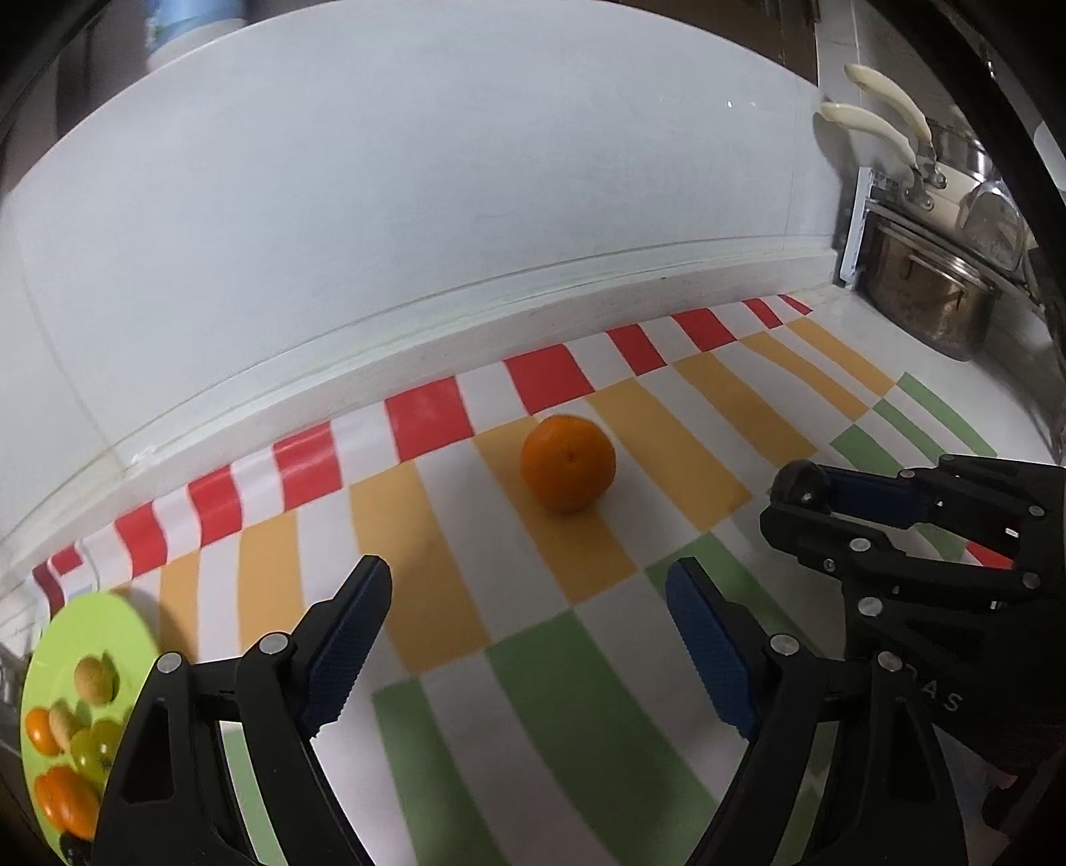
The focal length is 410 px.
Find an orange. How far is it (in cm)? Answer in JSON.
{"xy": [568, 463], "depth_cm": 16.1}
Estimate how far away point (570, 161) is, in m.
0.195
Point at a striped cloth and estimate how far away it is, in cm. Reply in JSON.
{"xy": [467, 767], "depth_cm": 10.6}
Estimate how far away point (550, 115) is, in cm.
17.1
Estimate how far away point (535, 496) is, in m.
0.175
